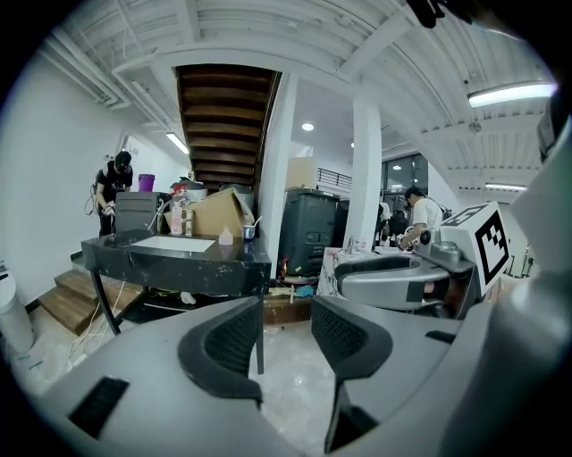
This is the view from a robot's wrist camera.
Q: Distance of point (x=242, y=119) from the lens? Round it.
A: 1.6 meters.
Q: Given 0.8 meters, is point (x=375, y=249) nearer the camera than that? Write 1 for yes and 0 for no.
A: 0
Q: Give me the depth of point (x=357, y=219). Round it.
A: 1.3 meters.
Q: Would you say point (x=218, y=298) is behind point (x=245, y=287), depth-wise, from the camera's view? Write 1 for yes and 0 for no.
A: 1
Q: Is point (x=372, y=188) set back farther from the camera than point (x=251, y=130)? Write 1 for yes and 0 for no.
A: 0
